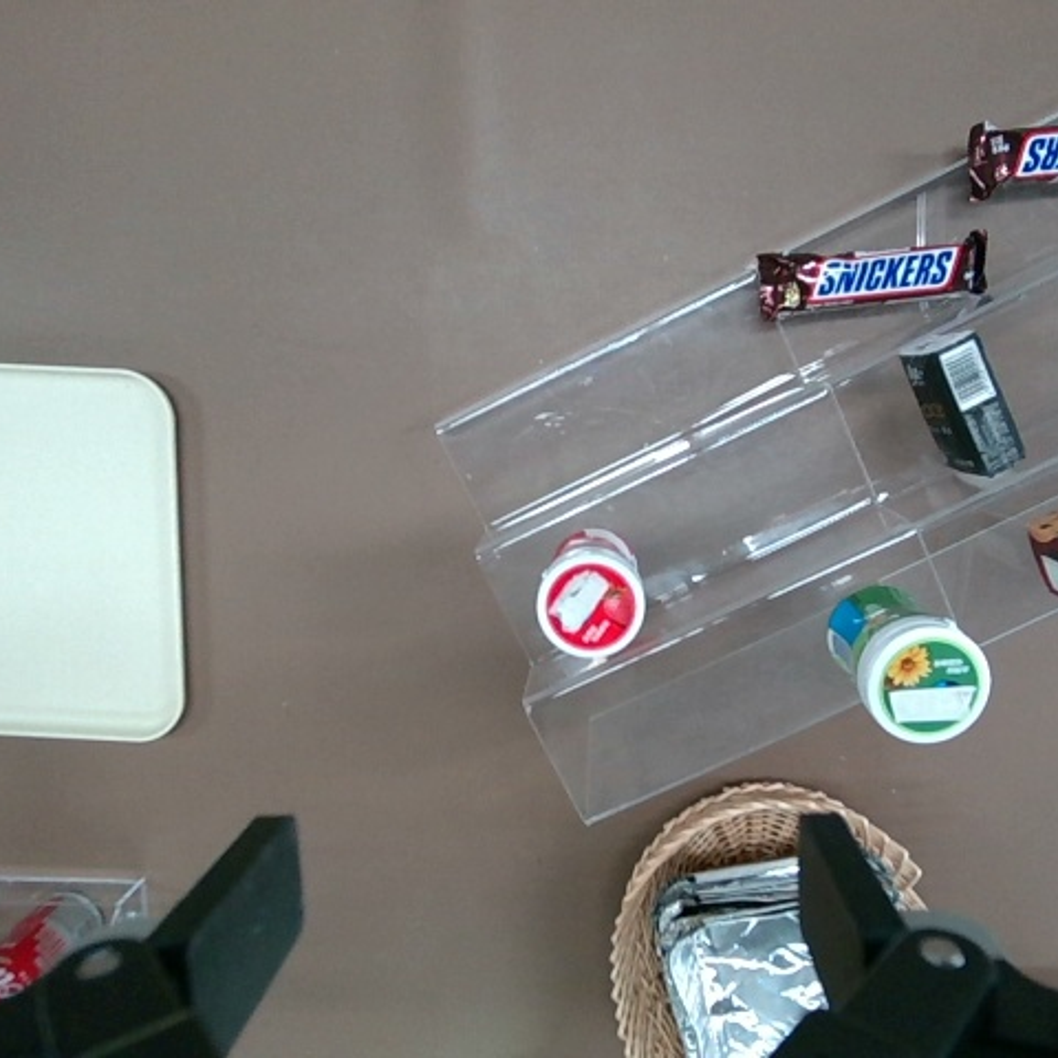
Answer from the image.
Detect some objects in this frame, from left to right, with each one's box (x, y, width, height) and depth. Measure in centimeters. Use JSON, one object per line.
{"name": "white round container", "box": [536, 529, 110, 130], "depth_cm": 40.3}
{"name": "wicker basket", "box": [611, 782, 313, 276], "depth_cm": 58.9}
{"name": "silver foil bag", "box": [655, 857, 169, 201], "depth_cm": 51.7}
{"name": "snickers bar", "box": [758, 231, 229, 89], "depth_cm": 49.9}
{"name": "white round container", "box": [829, 586, 163, 159], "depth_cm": 35.6}
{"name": "small black box", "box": [899, 331, 126, 145], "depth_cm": 43.9}

